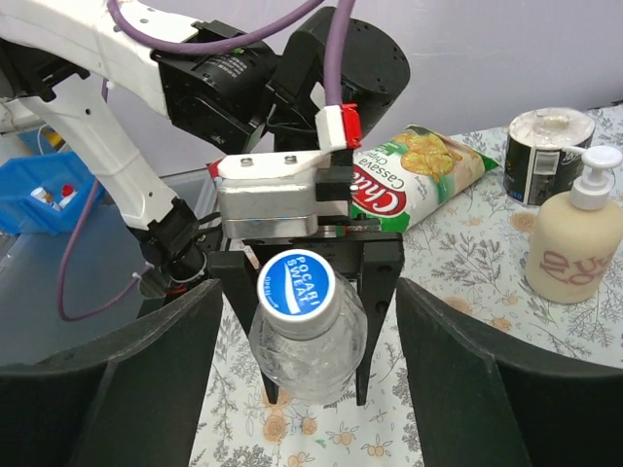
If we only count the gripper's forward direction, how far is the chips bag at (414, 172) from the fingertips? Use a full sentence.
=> Moving straight along its axis, the tool tip reaches the level of the chips bag at (414, 172) after 0.344 m.
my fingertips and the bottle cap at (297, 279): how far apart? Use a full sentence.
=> The straight-line distance between the gripper tips and the bottle cap at (297, 279) is 0.012 m.
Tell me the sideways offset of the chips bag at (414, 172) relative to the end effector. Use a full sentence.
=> Laterally, the chips bag at (414, 172) lies away from the gripper tips by 0.147 m right.
